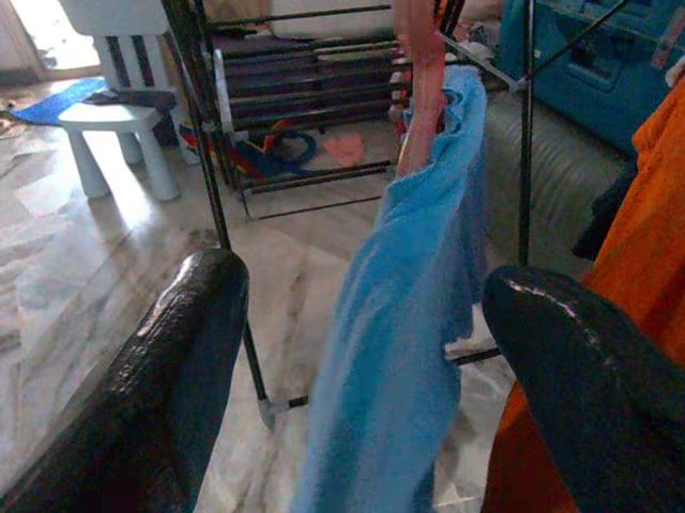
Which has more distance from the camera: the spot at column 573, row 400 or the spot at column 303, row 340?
The spot at column 303, row 340
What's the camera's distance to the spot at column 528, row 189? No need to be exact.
810 mm
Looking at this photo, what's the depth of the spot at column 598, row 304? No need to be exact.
74 mm
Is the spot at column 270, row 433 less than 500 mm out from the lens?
Nope
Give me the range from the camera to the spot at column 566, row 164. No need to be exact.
786 mm
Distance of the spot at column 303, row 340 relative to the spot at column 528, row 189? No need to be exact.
554 mm
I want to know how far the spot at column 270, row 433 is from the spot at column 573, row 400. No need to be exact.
833 mm
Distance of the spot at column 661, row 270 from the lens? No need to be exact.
245 mm
